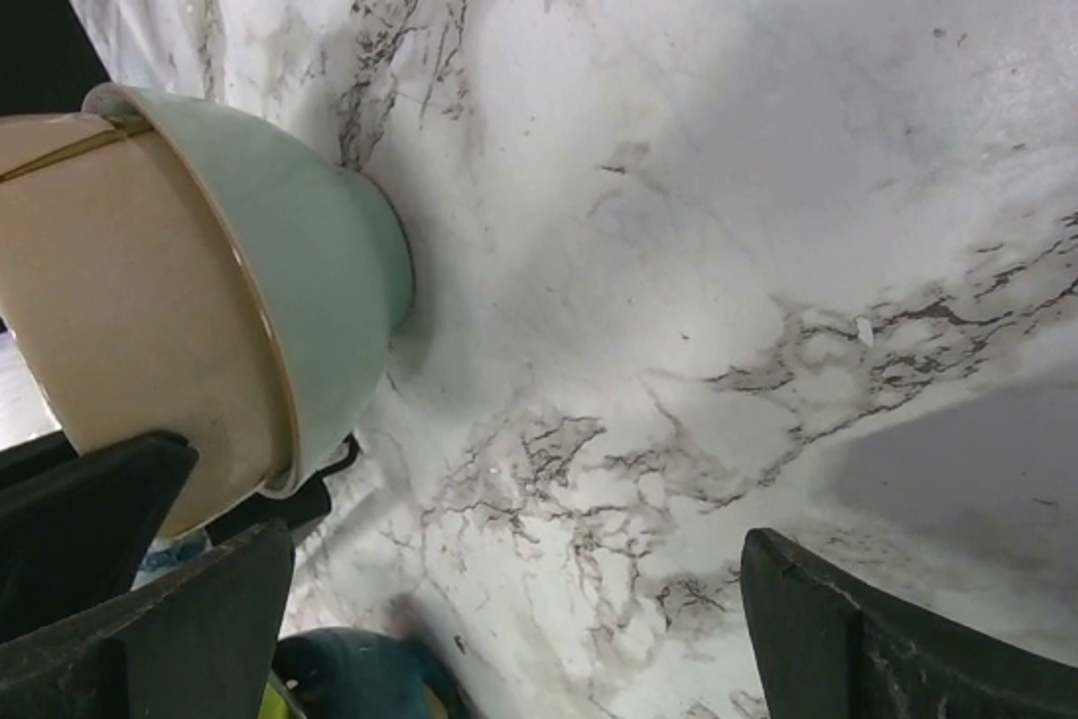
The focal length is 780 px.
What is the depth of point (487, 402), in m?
0.237
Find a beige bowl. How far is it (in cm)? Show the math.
Location: (127, 298)
Opposite edges: (35, 117), (230, 507)
Size in pixels = √((230 − 35)² + (507 − 117)²) = 436 px
True size ≈ 10.0 cm
Distance = focal length × true size ÷ size in pixels = 780 × 10.0 ÷ 436 = 17.9 cm
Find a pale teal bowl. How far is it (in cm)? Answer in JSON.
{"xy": [314, 231], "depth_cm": 19.8}
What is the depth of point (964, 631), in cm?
9.1
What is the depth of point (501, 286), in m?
0.208
